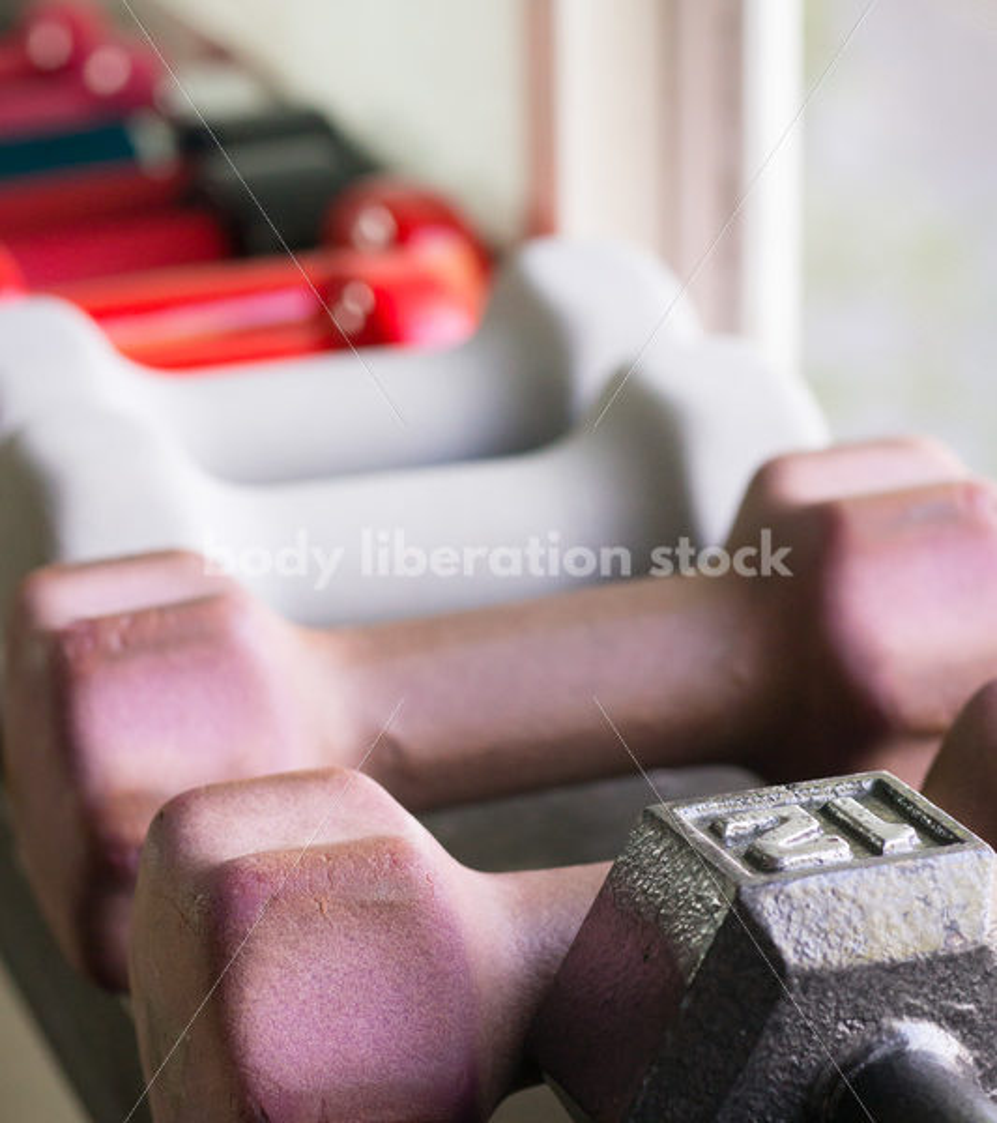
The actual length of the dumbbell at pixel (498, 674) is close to 18.0 cm.
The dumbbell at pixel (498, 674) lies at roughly 57.5 cm from the camera.
